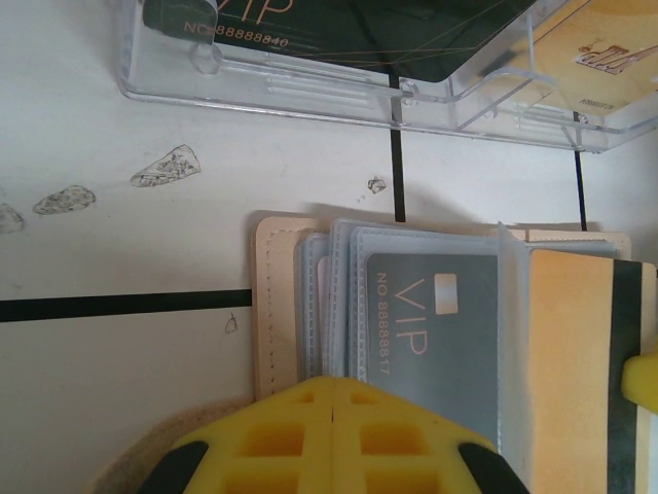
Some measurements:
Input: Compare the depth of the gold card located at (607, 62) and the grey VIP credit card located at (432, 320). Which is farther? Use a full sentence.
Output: Of the gold card located at (607, 62) and the grey VIP credit card located at (432, 320), the camera is farther from the gold card.
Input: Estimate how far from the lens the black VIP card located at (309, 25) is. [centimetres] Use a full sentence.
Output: Seen from the camera, the black VIP card located at (309, 25) lies at a depth of 9.5 cm.
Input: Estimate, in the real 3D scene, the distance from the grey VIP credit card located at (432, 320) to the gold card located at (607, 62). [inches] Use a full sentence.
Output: The direct distance between the grey VIP credit card located at (432, 320) and the gold card located at (607, 62) works out to 4.3 in.
